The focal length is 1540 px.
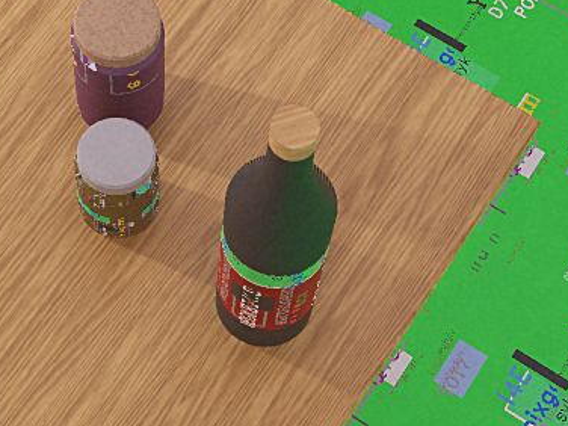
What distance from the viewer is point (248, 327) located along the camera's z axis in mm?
1159

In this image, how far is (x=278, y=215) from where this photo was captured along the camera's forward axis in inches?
39.31

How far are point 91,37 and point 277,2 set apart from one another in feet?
0.751

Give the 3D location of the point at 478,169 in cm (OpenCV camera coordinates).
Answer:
(15.7, -3.5, 126.8)

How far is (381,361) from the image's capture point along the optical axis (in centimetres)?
119.6

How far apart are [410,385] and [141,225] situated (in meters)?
0.794

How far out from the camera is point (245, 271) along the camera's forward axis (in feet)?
3.498

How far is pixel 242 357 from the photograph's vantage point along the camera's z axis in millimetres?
1189

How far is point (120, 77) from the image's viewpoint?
115.7cm

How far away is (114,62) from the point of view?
114.1cm

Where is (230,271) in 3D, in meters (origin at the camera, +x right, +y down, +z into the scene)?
(-0.038, 0.041, 1.092)

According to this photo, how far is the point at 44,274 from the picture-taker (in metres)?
1.203

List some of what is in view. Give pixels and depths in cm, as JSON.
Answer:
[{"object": "jar", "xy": [117, 177], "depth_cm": 113.6}, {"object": "bottle", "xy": [275, 234], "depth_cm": 101.0}]

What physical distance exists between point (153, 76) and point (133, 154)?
0.074 metres
